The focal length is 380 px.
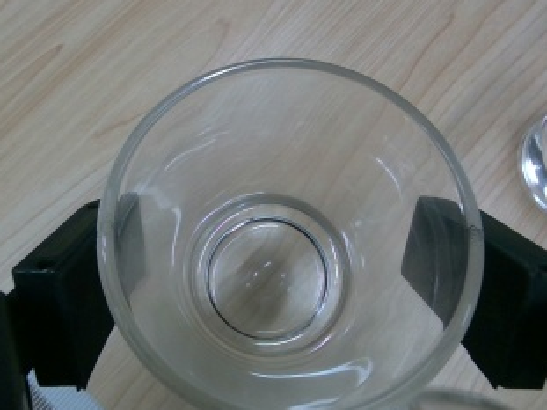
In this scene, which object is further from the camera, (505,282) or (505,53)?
(505,53)

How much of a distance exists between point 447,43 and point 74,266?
228 mm

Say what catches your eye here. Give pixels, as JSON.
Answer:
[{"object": "held glass", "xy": [287, 231]}]

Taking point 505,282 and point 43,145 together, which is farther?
point 43,145

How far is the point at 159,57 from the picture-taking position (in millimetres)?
209

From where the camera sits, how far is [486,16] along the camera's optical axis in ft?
0.75

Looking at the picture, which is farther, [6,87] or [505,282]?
[6,87]

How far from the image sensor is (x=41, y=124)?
19.4cm

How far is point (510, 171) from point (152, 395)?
0.671 ft

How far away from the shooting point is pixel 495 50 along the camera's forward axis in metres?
0.22

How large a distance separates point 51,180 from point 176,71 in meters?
0.09

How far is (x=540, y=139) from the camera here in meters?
0.20

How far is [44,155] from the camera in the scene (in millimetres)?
189

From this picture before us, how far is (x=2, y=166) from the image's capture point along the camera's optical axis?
0.610ft

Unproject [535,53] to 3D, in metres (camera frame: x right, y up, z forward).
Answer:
(0.144, 0.084, 0.223)

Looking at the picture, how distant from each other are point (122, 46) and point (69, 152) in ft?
0.22

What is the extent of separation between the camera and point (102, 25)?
212 millimetres

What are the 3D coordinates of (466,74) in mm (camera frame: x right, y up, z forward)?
(105, 71, 217)
